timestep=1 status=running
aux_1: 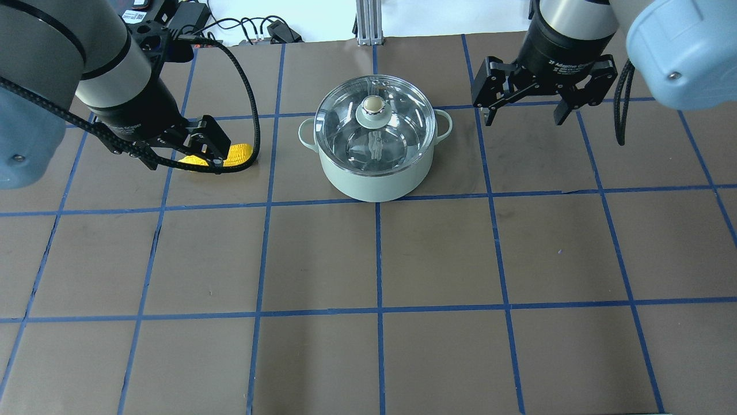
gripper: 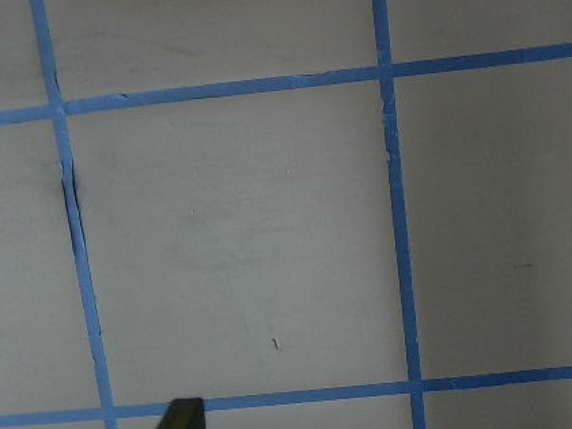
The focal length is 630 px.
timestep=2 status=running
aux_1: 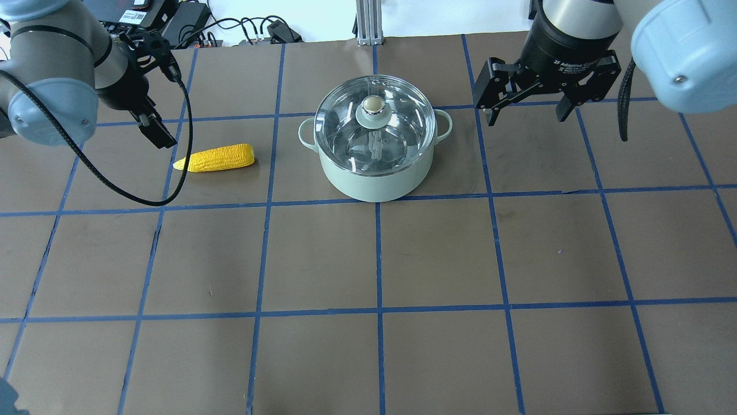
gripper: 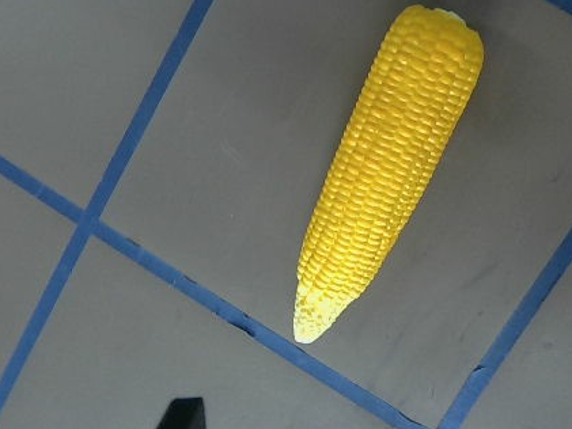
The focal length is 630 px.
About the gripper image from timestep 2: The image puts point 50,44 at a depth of 371 mm.
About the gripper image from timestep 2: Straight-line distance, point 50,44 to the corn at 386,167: 212 mm.
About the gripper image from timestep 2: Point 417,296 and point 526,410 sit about 87 mm from each other.
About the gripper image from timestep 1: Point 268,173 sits 462 mm from the camera.
